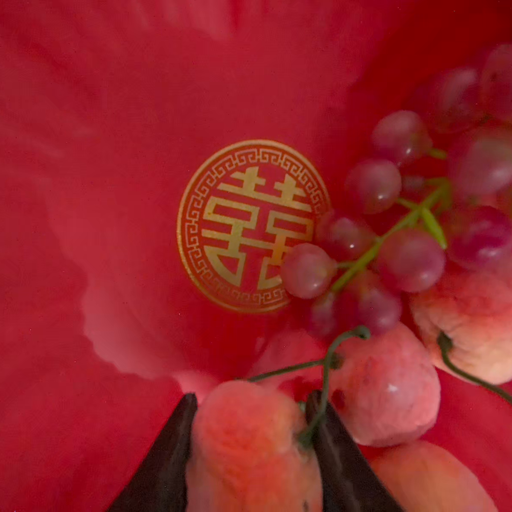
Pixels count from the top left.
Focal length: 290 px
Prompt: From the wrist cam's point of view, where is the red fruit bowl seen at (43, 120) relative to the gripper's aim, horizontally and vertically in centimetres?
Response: left 5.8 / up 8.0

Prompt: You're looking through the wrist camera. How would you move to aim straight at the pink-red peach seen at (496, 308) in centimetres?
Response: right 7.2 / up 3.4

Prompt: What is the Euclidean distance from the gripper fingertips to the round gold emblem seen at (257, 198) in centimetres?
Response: 6.7

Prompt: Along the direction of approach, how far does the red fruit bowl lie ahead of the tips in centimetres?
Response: 2.7

